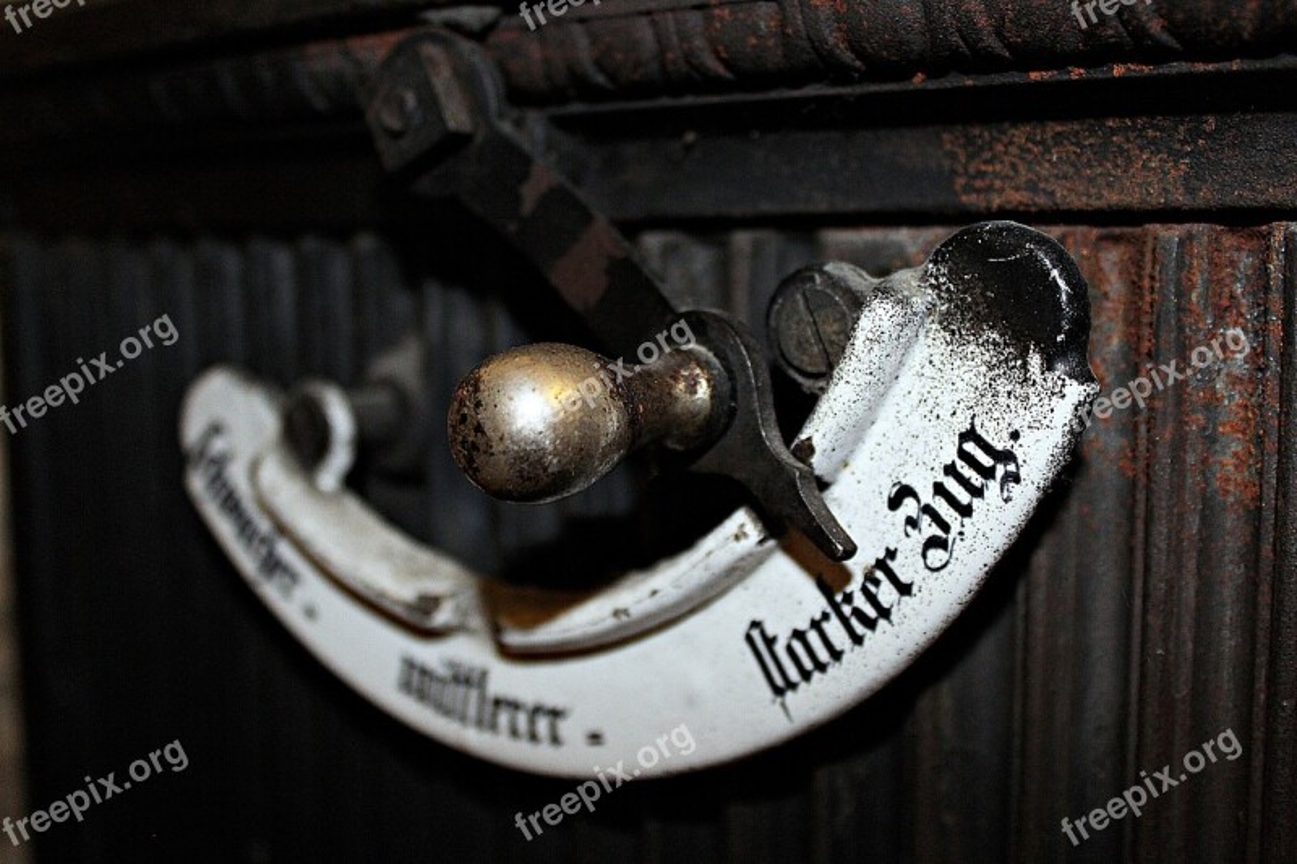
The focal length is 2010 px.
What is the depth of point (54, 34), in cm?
28.7
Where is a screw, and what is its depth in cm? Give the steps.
Position in the image: (813, 321)
Edges: (804, 375), (819, 268)
Size in pixels = √((819 - 804)² + (375 - 268)²) = 108 px
True size ≈ 1.2 cm
Distance = focal length × true size / size in pixels = 2010 × 1.2 / 108 = 22.3 cm
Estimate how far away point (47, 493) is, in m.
0.326
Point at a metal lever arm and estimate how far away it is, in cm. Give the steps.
Position in the image: (577, 250)
Edges: (388, 60), (855, 547)
Size in pixels = √((855 - 388)² + (547 - 60)²) = 675 px
True size ≈ 8.0 cm
Distance = focal length × true size / size in pixels = 2010 × 8.0 / 675 = 23.8 cm
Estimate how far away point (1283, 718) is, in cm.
21.6
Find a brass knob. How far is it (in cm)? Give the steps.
Position in the image: (577, 417)
Edges: (451, 440), (727, 388)
Size in pixels = √((727 - 451)² + (440 - 388)²) = 281 px
True size ≈ 2.8 cm
Distance = focal length × true size / size in pixels = 2010 × 2.8 / 281 = 20.0 cm
